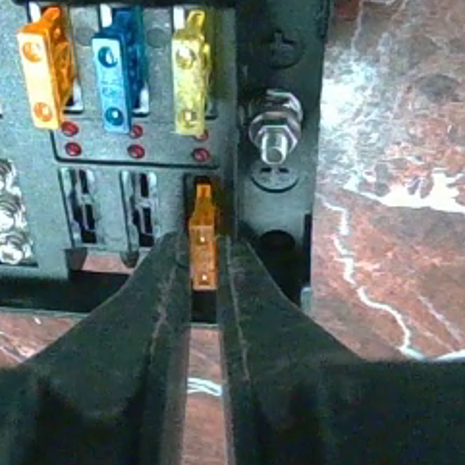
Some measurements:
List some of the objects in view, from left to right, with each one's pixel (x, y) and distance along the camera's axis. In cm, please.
- yellow blade fuse: [45, 47]; 12.5 cm
- blue blade fuse: [118, 53]; 12.6 cm
- yellow blade fuse: [191, 58]; 12.4 cm

